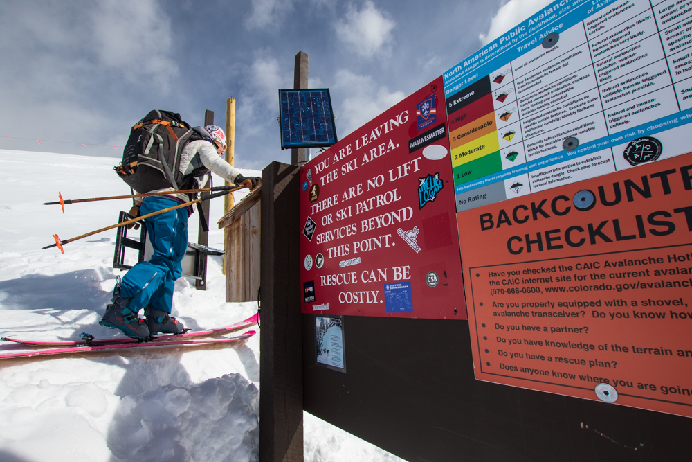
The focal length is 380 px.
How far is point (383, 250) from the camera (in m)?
1.409
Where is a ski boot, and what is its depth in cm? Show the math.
Position in the image: (124, 317)
Edge pixels: (111, 299), (143, 340)
Apparent size = sqrt((143 - 111)**2 + (340 - 299)**2) = 52 px
Real size ~ 29.6 cm
Depth = focal length * real size / apparent size = 380 * 29.6 / 52 = 216.3 cm
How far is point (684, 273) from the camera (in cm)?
90.5
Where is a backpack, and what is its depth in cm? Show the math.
Position in the image: (158, 153)
Edge pixels: (135, 190), (179, 114)
Apparent size = sqrt((179 - 135)**2 + (190 - 114)**2) = 88 px
Real size ~ 56.3 cm
Depth = focal length * real size / apparent size = 380 * 56.3 / 88 = 243.1 cm
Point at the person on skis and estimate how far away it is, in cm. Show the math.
Position in the image: (167, 244)
Edge pixels: (128, 335), (219, 127)
Apparent size = sqrt((219 - 128)**2 + (335 - 127)**2) = 227 px
Real size ~ 140.3 cm
Depth = focal length * real size / apparent size = 380 * 140.3 / 227 = 234.9 cm
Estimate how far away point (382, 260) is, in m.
1.409
